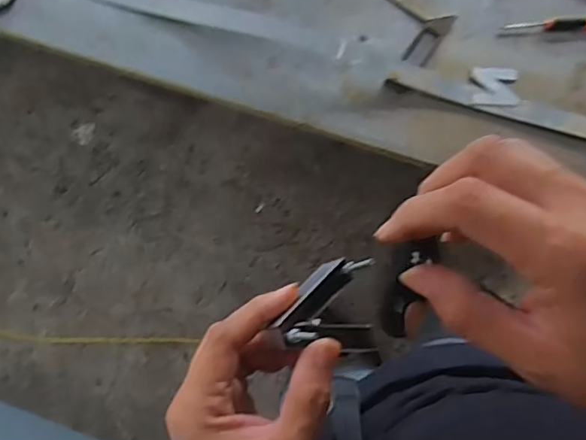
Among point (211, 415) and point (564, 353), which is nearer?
point (564, 353)

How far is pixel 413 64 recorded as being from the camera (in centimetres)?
66.8

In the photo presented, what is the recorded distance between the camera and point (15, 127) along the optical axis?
1329mm

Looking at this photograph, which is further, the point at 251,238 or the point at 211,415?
the point at 251,238

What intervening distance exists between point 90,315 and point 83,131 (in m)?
0.48

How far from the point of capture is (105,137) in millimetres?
1385

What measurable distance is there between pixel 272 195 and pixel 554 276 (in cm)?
121.3

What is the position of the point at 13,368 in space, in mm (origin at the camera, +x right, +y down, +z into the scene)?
(-714, 378, 1344)

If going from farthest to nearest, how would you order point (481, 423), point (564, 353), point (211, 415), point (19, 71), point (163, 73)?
point (19, 71) → point (163, 73) → point (481, 423) → point (211, 415) → point (564, 353)

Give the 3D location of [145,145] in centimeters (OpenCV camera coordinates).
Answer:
(-38.7, -19.3, 140.2)

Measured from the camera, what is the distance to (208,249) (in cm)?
137.6

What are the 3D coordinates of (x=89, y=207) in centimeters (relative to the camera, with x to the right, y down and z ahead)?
(-52.5, -3.3, 137.3)

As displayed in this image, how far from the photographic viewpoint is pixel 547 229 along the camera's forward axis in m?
0.22

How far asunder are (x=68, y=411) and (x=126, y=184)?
0.59m

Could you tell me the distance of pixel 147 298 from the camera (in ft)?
4.52

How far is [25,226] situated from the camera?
1378 millimetres

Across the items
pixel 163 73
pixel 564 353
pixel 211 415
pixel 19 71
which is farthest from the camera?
pixel 19 71

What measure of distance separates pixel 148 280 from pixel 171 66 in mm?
810

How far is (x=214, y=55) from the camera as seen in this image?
26.72 inches

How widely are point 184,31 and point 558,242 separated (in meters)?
0.58

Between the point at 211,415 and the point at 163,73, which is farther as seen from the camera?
the point at 163,73

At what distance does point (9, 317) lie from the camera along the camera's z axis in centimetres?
135.7

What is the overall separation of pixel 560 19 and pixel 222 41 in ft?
1.31
